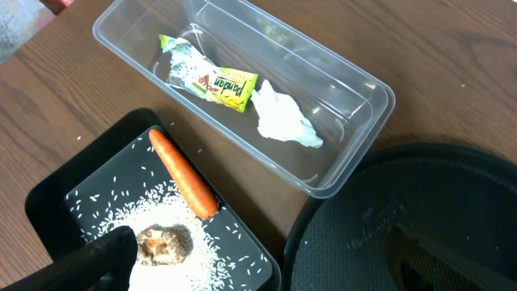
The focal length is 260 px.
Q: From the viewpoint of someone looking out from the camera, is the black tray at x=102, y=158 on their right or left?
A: Left
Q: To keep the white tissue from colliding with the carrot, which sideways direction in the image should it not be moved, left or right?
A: Left
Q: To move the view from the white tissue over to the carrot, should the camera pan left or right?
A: Left
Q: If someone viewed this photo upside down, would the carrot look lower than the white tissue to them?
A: No
